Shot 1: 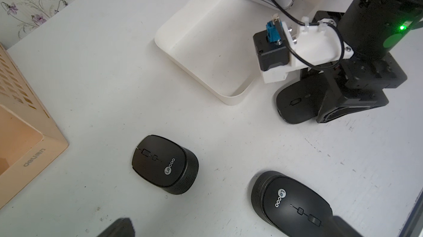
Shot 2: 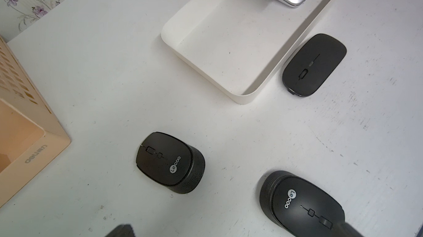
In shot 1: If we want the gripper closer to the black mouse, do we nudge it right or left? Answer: right
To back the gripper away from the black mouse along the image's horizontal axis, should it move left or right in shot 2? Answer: left
